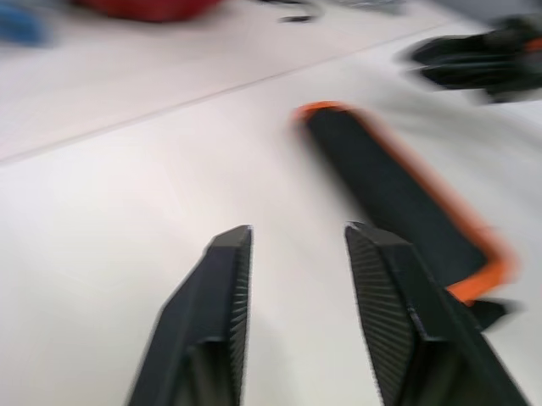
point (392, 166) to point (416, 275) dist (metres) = 0.177
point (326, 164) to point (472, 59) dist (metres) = 0.145
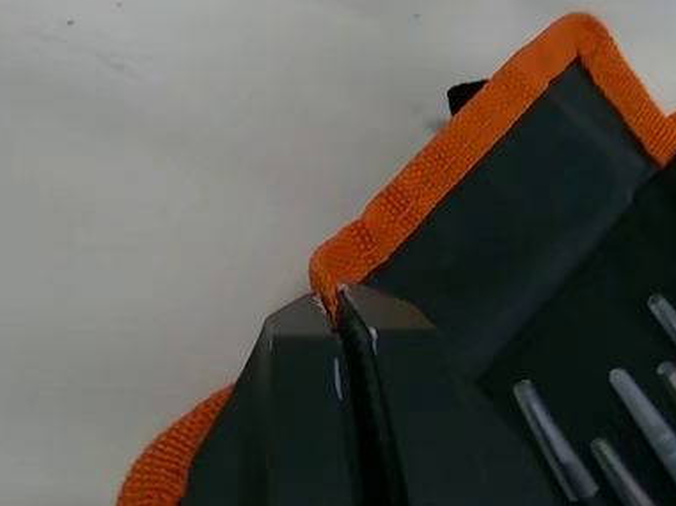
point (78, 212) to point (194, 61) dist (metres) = 0.045
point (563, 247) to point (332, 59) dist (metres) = 0.065
